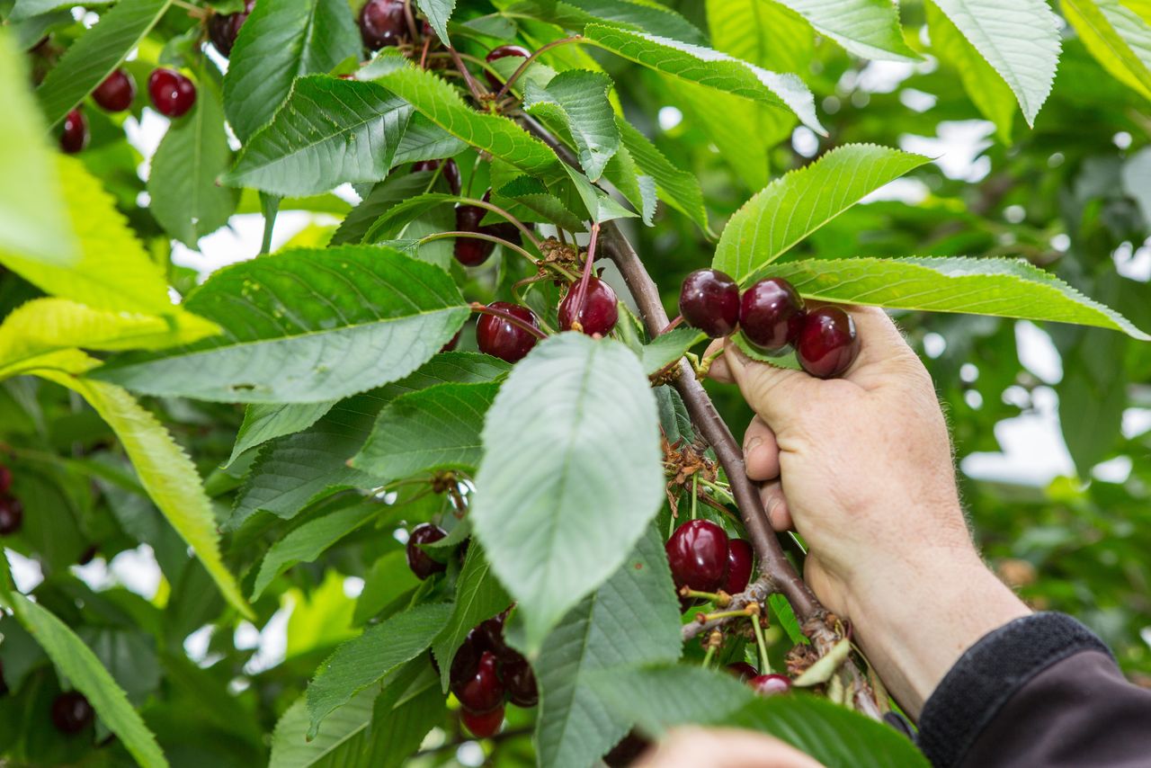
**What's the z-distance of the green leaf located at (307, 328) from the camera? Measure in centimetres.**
47.3 centimeters

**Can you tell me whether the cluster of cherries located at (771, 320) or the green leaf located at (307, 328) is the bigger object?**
The green leaf

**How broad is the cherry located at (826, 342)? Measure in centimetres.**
2.5 centimeters

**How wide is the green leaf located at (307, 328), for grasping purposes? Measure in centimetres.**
4.6 centimeters

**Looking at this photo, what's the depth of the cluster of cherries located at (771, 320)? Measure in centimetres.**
51.7 centimeters

